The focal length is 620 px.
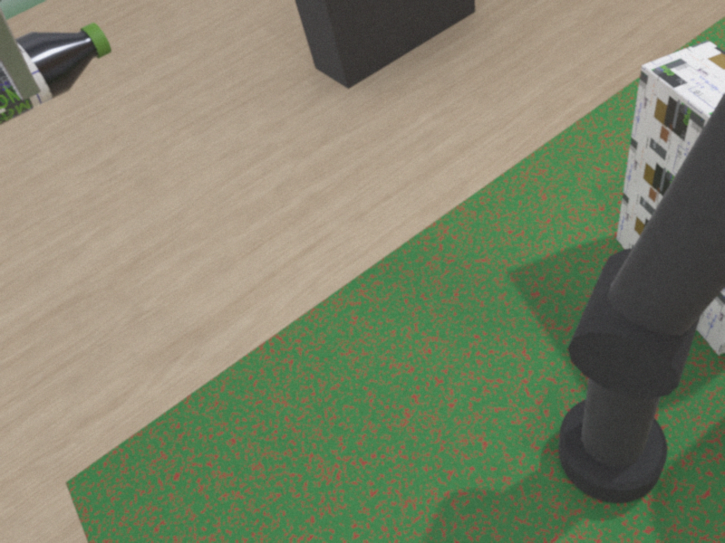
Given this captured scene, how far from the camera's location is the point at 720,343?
0.54m

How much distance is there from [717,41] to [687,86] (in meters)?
0.46

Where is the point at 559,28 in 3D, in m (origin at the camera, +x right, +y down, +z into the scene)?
(0.807, -0.997, 2.533)

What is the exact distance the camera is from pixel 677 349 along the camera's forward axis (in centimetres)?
33.3

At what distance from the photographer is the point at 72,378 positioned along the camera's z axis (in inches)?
74.11

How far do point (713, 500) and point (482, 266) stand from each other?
300 millimetres

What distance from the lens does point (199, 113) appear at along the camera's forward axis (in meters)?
2.70

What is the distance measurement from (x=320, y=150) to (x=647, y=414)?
204.2 cm

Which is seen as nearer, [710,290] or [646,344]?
[710,290]

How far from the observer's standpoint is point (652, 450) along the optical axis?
18.71 inches

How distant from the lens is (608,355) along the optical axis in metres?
0.35

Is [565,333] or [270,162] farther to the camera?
[270,162]

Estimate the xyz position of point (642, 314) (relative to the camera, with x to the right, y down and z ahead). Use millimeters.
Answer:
(147, 23, 326)

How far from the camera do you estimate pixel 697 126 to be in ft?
1.51

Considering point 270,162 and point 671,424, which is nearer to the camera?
point 671,424

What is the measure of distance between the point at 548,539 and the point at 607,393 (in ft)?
0.51

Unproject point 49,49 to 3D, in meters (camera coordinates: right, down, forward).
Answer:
(-0.278, -0.197, 0.548)

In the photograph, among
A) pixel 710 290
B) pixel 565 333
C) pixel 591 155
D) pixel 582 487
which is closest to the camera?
pixel 710 290

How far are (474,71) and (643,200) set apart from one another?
2037 millimetres

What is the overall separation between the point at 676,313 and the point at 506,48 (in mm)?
2435

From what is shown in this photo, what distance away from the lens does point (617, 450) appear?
0.45 metres

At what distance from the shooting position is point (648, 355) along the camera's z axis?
13.06 inches

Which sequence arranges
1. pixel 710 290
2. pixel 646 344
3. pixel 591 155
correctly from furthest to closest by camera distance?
pixel 591 155
pixel 646 344
pixel 710 290
